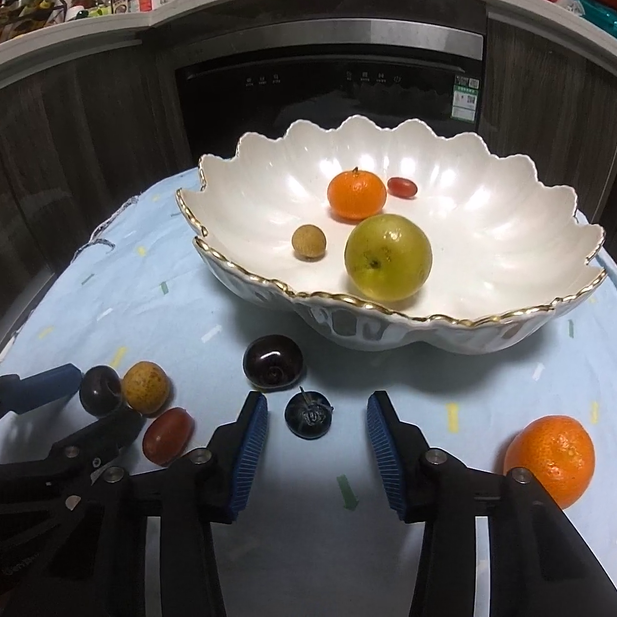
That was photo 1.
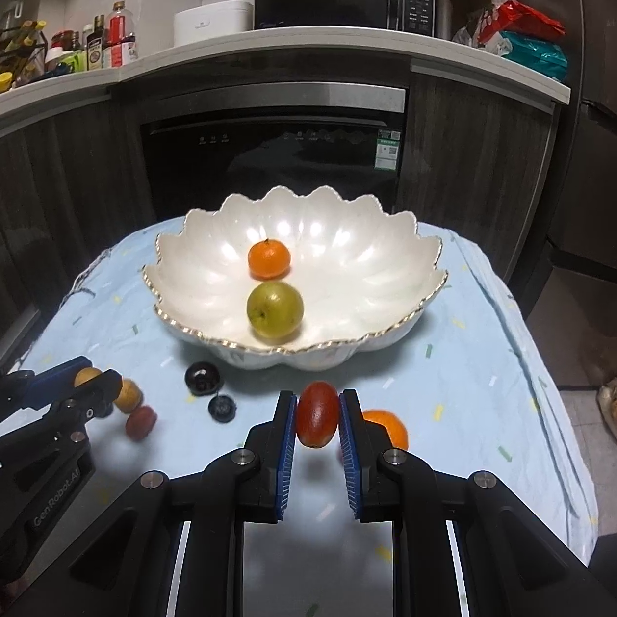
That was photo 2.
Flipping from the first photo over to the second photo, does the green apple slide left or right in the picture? left
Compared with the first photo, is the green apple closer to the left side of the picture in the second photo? yes
